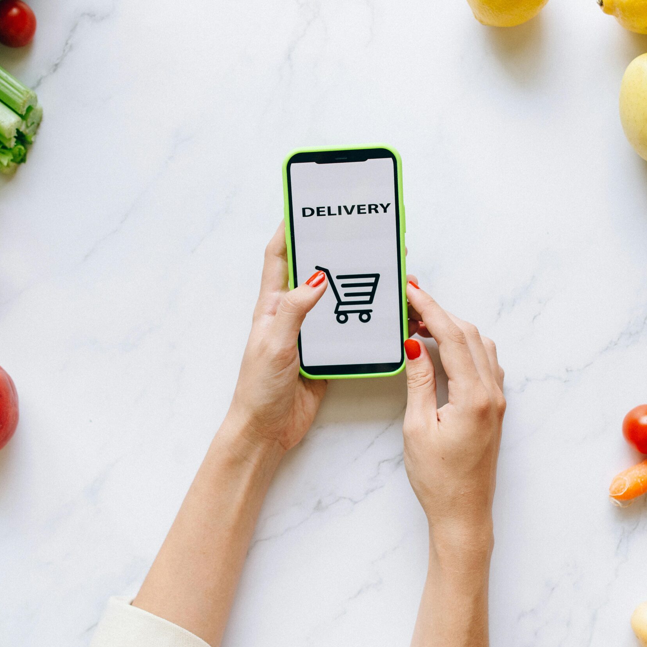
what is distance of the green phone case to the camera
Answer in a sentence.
The depth is 511 millimeters.
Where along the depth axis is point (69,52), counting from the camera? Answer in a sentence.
Point (69,52) sits about 553 millimeters away.
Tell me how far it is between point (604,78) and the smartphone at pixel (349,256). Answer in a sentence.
It comes to 221 millimeters.
